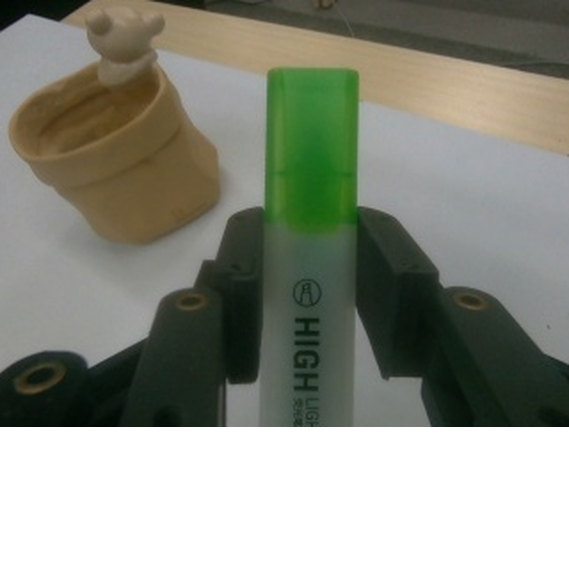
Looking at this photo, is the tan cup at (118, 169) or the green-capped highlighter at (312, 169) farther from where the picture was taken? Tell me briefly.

I'd go with the tan cup.

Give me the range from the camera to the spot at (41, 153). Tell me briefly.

Somewhere near 7.4 inches.

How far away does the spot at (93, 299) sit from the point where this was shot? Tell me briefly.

Approximately 8.6 inches.

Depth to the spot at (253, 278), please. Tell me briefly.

About 2.8 inches from the camera.

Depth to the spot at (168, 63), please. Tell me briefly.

Approximately 13.1 inches.

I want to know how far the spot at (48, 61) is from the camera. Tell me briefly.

About 14.1 inches from the camera.

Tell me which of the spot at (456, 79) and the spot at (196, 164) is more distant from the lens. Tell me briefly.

My answer is the spot at (456, 79).

